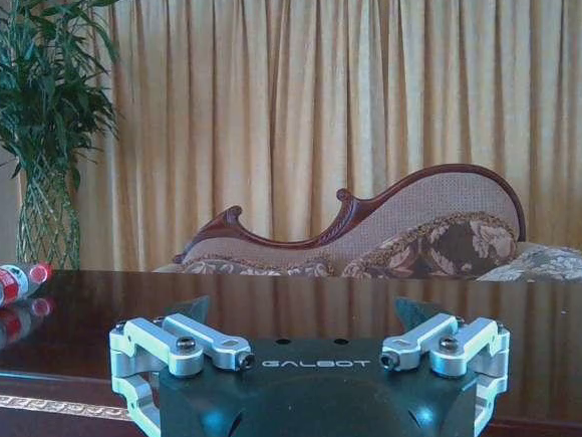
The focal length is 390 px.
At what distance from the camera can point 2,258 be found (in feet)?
8.651

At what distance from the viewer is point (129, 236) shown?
8.932 ft

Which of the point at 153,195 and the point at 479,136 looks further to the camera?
the point at 153,195

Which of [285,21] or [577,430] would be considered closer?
[577,430]

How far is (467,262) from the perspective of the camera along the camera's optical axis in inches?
61.13

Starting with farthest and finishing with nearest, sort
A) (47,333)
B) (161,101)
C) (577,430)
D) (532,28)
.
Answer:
(161,101) → (532,28) → (47,333) → (577,430)

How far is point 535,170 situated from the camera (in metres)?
2.279

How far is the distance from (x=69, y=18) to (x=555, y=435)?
8.304 ft

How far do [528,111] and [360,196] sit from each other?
3.490 ft

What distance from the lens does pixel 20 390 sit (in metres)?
0.398

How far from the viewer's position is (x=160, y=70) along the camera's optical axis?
2.598 metres

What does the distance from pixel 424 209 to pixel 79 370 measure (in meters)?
1.634

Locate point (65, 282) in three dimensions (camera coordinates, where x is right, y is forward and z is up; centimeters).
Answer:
(-43.4, 74.5, -12.4)

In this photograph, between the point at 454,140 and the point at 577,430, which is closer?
the point at 577,430

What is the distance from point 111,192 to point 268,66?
1.376 m

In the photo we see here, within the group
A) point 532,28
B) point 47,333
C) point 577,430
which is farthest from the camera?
point 532,28

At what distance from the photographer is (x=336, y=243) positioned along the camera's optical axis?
6.320 ft

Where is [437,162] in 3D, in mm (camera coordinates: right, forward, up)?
(876, 2364, 338)

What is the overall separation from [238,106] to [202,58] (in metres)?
0.401

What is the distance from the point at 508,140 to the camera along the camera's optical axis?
7.499 ft

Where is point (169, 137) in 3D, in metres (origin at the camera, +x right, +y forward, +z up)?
(-0.821, 2.623, 0.548)

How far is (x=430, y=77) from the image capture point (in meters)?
2.347

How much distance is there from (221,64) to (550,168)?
2095 mm
